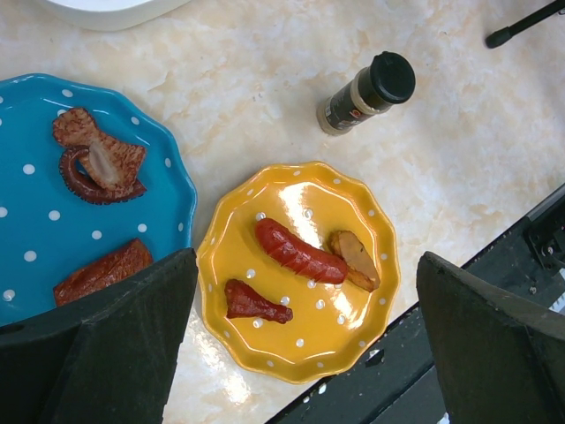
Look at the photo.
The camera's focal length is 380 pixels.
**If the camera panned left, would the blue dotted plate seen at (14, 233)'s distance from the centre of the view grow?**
no

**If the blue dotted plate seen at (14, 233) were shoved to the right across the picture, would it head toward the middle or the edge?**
the middle

